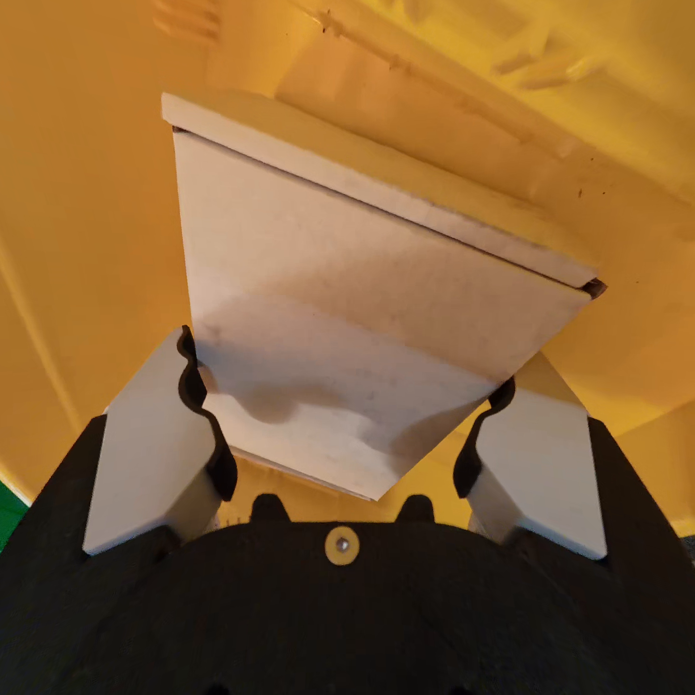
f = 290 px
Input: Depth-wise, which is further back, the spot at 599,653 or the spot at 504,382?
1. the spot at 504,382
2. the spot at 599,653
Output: 1
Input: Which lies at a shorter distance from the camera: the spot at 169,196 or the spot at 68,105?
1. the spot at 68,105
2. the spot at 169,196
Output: 1
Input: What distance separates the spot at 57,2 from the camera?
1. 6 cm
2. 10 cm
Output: 1
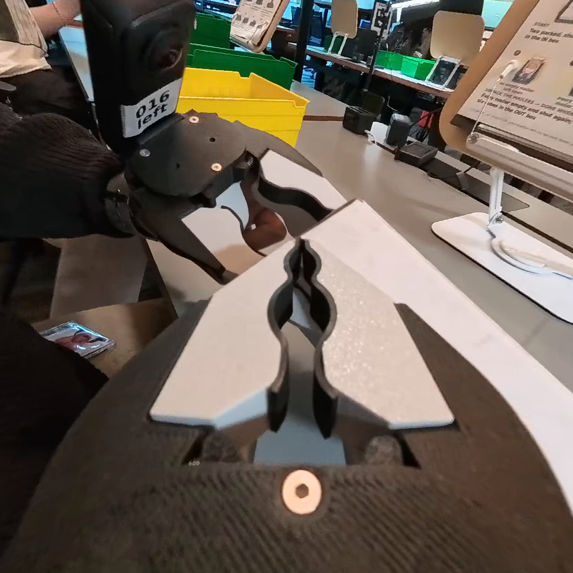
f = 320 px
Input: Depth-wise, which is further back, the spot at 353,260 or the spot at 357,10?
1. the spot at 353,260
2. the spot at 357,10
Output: 2
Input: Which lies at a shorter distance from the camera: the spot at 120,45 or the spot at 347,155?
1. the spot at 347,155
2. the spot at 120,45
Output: 2
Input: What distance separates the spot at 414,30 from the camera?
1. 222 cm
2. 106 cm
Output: 1
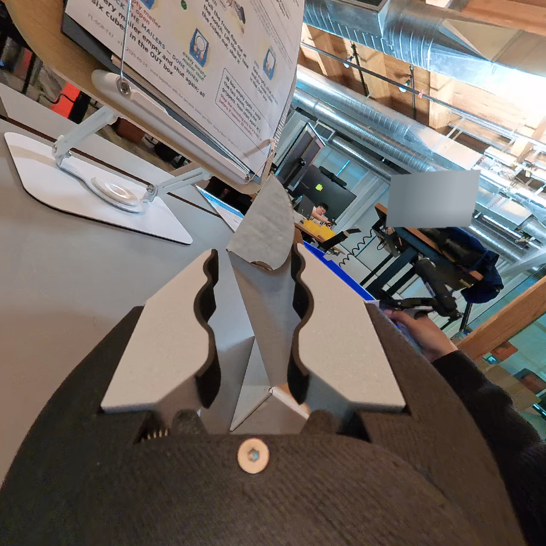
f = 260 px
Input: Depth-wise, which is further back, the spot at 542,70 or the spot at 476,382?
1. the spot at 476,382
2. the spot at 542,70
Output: 2
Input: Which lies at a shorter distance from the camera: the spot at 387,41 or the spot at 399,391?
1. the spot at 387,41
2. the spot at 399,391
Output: 2
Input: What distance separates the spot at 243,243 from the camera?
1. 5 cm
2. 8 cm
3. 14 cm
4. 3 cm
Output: 3
